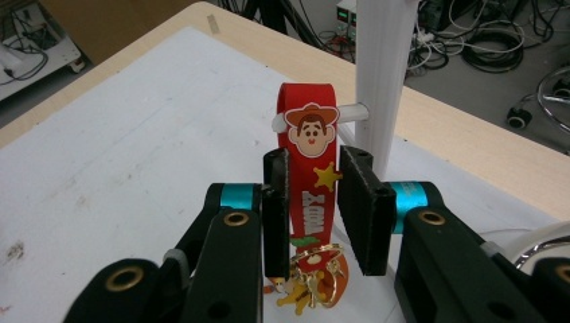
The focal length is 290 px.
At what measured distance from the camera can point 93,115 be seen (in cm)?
38.4

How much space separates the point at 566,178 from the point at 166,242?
35.3 cm

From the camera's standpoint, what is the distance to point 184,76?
0.393 m

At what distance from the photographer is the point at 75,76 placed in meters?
1.550

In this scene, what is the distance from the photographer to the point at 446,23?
1.272 m

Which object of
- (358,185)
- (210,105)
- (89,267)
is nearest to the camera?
(358,185)

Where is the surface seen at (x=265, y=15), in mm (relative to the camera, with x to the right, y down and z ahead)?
(-80, -640, 1269)

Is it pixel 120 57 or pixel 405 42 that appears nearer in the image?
pixel 405 42

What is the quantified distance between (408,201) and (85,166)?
0.366 meters

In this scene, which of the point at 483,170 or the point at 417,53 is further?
the point at 417,53

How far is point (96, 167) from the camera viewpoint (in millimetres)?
330

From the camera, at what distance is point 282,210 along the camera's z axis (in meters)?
0.080

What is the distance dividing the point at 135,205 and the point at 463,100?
1.176 meters

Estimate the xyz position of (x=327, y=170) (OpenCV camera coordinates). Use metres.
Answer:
(0.017, 0.003, 0.113)

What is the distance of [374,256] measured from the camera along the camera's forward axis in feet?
0.277

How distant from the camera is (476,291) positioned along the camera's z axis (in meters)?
0.050

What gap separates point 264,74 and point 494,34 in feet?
4.174

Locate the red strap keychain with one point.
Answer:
[309, 176]
